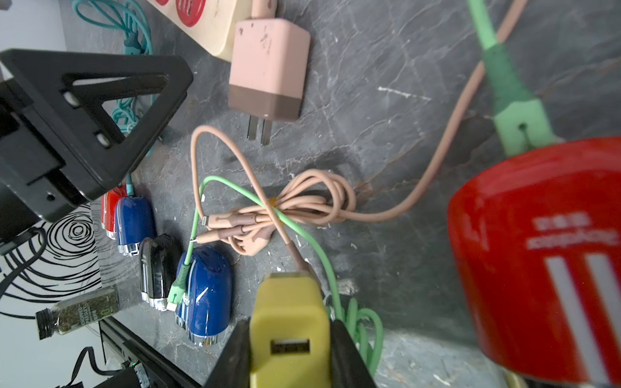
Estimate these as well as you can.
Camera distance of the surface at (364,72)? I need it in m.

0.12 meters

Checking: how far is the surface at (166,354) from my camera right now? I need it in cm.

32 centimeters

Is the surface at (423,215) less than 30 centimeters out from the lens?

yes

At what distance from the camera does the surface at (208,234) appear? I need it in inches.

6 inches

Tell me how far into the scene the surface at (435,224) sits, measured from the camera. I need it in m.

0.11 meters

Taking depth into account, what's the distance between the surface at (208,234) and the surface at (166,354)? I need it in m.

0.27 meters

